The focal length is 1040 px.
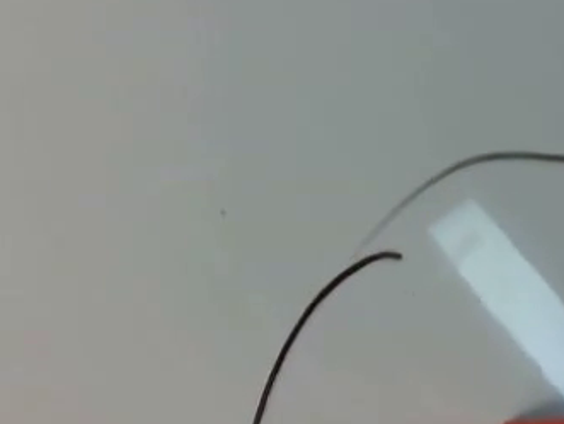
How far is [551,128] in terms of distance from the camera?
206mm

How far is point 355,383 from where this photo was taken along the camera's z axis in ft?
0.628

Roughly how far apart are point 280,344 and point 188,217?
3.0cm

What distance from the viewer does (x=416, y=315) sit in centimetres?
19.5

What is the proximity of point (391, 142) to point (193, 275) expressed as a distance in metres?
0.046

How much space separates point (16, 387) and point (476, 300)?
0.280 ft

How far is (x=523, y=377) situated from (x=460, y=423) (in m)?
0.015

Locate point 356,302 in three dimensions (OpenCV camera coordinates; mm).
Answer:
(14, 17, 195)

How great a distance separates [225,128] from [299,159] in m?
0.015

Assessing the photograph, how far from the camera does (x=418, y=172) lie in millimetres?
202

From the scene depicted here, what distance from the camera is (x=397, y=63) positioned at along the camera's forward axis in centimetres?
20.8

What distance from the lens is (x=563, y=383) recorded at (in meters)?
0.192

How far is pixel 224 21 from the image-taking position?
20.8 centimetres

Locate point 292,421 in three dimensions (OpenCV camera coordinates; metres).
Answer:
(0.002, 0.038, 0.190)

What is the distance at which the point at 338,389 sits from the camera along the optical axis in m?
0.191

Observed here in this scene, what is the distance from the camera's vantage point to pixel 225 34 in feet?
0.681

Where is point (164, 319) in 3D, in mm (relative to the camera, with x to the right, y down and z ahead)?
(-21, 20, 194)
